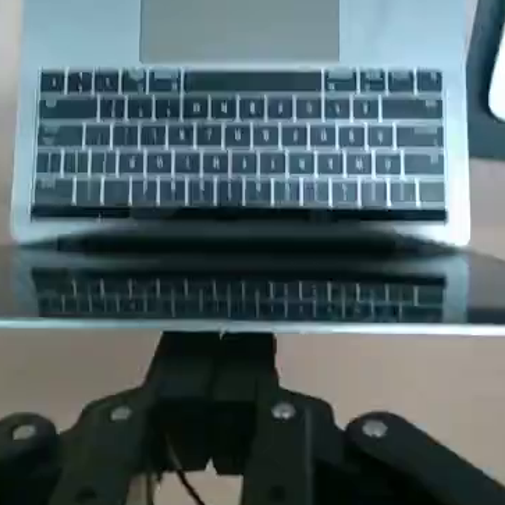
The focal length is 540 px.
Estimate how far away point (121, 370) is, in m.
0.50
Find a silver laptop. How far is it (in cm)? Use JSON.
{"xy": [219, 88], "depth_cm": 36.2}
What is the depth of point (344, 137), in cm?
35.4
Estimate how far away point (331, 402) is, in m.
0.49
